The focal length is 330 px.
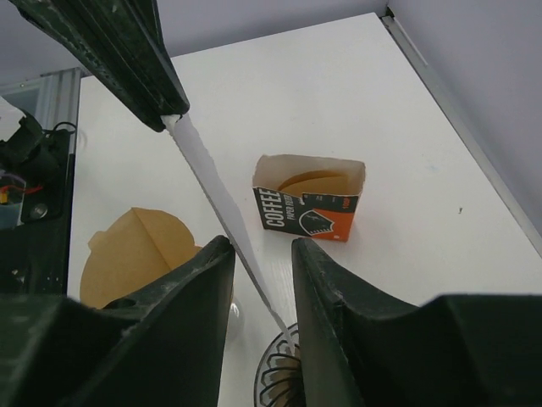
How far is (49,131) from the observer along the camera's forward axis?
662 mm

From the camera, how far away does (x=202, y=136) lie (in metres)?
0.637

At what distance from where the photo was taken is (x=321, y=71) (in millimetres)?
696

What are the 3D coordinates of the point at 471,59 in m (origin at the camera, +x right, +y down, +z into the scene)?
(0.355, -0.247, 0.577)

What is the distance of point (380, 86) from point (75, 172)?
0.615 metres

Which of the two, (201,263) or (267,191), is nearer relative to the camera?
(201,263)

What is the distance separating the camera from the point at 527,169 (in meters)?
0.516

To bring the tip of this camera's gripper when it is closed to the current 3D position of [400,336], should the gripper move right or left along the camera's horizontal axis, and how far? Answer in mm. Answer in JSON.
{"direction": "right", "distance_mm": 18}

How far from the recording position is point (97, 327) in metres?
0.036

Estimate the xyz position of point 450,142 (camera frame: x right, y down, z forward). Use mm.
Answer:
(323, -104, 585)

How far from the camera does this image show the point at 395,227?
0.516 meters

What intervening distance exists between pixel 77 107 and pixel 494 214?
81.4 centimetres

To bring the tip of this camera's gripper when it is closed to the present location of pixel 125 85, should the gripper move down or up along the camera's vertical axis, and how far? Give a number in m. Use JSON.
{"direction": "up", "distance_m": 0.052}

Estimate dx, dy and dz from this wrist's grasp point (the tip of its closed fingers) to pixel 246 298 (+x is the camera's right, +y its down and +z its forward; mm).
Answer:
(-30, 123, 333)

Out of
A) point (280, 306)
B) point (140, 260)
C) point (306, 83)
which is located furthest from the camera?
point (306, 83)

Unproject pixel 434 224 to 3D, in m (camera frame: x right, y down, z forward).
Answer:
(0.257, 0.036, 0.514)

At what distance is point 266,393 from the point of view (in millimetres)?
261

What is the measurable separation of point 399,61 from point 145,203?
1.917ft

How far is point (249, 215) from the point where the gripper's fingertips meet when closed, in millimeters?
398

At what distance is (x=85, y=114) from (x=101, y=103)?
0.042 m

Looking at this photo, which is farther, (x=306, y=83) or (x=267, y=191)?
(x=306, y=83)

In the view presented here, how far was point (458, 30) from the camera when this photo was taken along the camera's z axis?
23.22 inches

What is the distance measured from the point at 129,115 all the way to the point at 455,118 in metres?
0.638

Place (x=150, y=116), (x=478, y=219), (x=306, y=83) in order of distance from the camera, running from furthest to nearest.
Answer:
1. (x=306, y=83)
2. (x=478, y=219)
3. (x=150, y=116)

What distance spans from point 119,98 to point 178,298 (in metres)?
0.061

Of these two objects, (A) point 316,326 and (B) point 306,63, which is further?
(B) point 306,63

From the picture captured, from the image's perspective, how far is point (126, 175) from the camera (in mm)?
608
